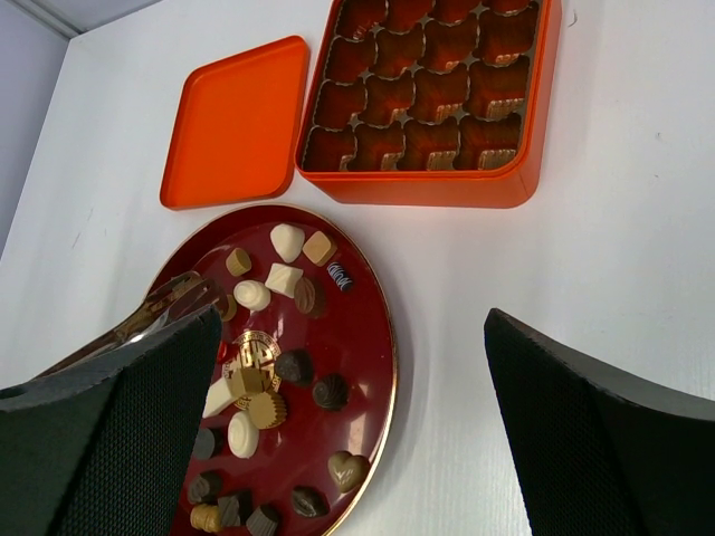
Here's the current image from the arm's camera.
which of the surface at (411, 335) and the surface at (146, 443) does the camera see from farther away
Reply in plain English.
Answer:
The surface at (411, 335) sits farther back.
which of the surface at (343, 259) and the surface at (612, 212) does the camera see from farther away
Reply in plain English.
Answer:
The surface at (343, 259) sits farther back.
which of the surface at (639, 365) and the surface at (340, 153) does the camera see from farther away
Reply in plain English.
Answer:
The surface at (340, 153) sits farther back.
